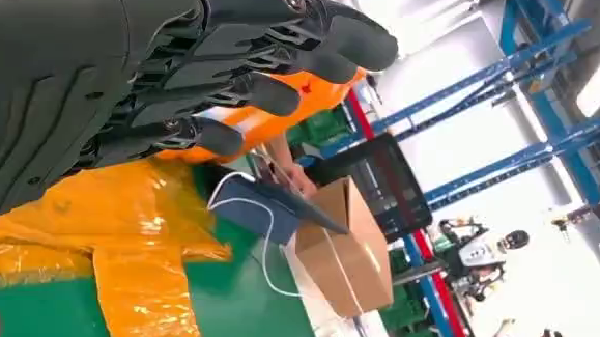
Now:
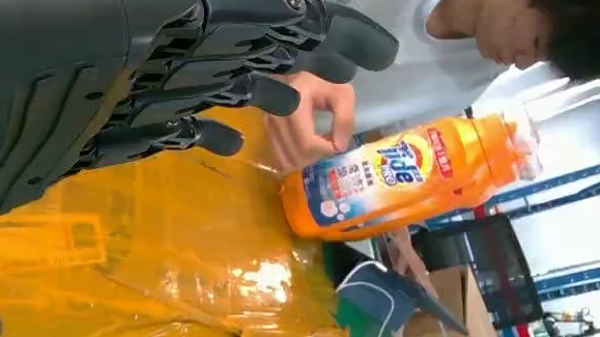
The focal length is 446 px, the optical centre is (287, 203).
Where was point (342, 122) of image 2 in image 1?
hidden
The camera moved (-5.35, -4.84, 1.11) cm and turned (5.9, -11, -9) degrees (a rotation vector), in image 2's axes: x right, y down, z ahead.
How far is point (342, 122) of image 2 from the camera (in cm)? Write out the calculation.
Same point in image 1: hidden, so can't triangulate
Estimated depth ≈ 40.9 cm
